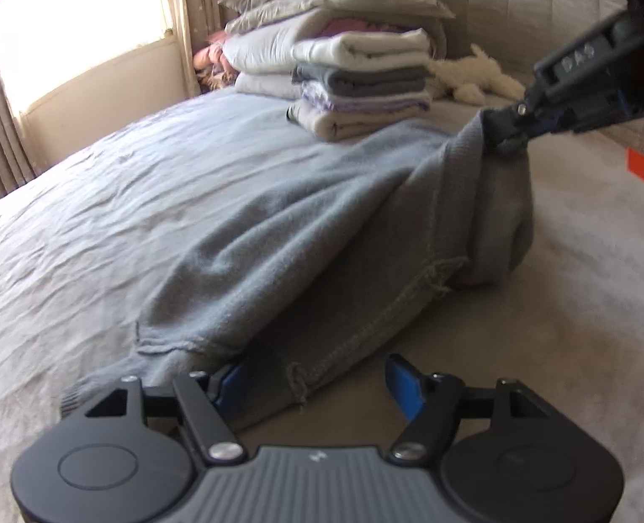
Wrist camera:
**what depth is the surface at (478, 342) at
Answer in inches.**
6.3 inches

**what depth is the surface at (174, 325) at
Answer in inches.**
6.4 inches

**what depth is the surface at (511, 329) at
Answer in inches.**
6.4 inches

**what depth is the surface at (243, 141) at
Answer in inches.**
19.7 inches

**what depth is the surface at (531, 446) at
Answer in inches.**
2.0 inches

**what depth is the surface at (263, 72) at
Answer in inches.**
30.9 inches

